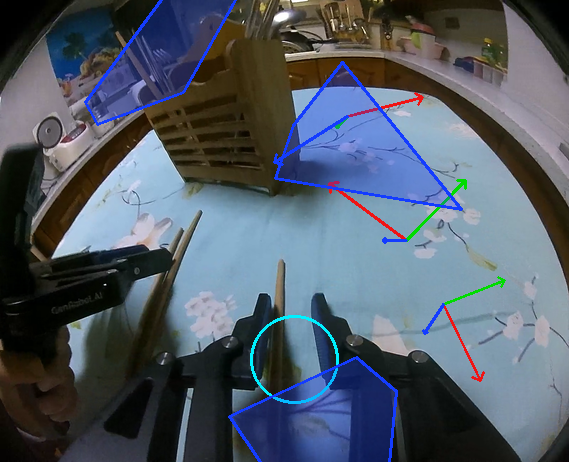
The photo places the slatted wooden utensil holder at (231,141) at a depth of 6.6 inches.
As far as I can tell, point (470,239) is 5.0 inches from the camera.
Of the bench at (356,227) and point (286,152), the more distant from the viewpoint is point (286,152).
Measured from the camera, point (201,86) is 4.9 inches away.
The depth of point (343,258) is 5.6 inches.
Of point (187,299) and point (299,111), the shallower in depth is point (187,299).
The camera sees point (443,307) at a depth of 4.2 inches.
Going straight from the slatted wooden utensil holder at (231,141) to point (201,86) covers 2.2 inches.
